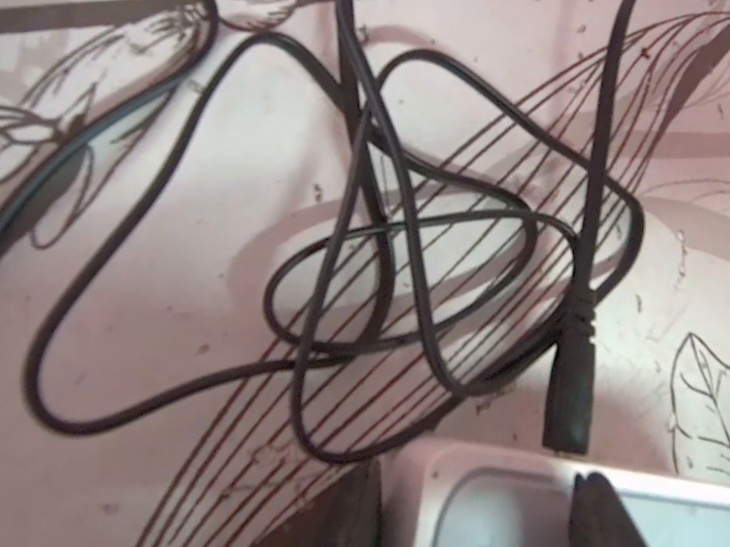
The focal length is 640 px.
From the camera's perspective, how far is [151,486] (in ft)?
0.347

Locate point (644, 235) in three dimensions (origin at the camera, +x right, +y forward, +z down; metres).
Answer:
(0.063, 0.136, -0.008)

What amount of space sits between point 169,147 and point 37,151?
1.8cm

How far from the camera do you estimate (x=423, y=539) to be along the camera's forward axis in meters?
0.091

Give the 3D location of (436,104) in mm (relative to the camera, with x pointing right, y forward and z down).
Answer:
(14, 124, -32)

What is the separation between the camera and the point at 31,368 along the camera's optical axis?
0.103 m

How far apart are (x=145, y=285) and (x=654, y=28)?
12.4 cm

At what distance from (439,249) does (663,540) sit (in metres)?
0.058

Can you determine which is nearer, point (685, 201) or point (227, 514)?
point (227, 514)

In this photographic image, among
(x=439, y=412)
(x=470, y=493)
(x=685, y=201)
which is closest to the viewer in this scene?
(x=470, y=493)

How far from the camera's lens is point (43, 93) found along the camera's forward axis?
0.105 m

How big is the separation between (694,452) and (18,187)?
0.435 feet

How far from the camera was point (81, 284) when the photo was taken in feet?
0.344

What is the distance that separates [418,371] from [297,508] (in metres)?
0.027

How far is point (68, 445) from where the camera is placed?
103 millimetres

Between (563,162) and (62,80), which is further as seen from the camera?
(563,162)

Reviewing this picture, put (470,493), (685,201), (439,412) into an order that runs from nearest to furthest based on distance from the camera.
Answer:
(470,493), (439,412), (685,201)

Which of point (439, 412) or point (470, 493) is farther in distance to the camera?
point (439, 412)

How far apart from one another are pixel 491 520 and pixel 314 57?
0.255ft

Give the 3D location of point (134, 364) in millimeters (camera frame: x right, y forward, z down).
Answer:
(-33, 106, 11)

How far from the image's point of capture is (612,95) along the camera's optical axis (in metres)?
0.137

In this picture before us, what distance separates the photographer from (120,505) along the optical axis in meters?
0.105

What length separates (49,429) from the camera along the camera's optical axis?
4.04 inches
